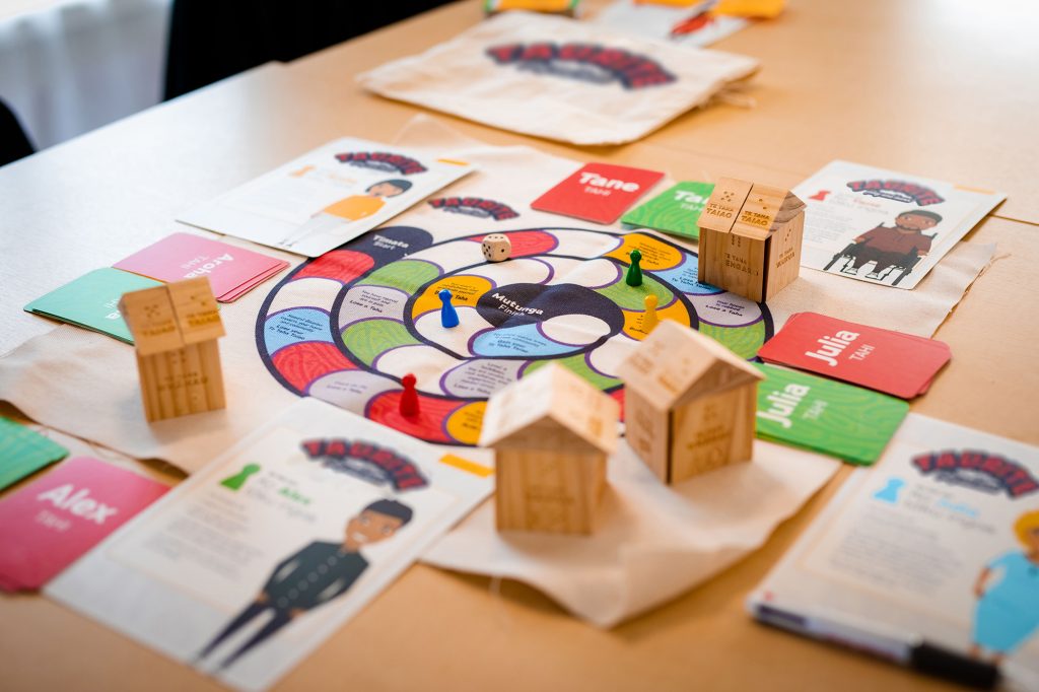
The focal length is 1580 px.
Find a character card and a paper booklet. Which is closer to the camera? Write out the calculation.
Character card: at (327, 197), depth ≈ 102.5 cm
Paper booklet: at (275, 542), depth ≈ 73.5 cm
Compare the depths: 73.5 < 102.5
Answer: paper booklet
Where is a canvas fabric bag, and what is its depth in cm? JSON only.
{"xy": [560, 78], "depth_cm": 119.1}
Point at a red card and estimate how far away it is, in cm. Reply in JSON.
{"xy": [857, 354], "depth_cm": 83.7}
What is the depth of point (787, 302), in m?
0.891
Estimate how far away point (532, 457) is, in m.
0.719
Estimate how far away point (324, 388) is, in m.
0.831
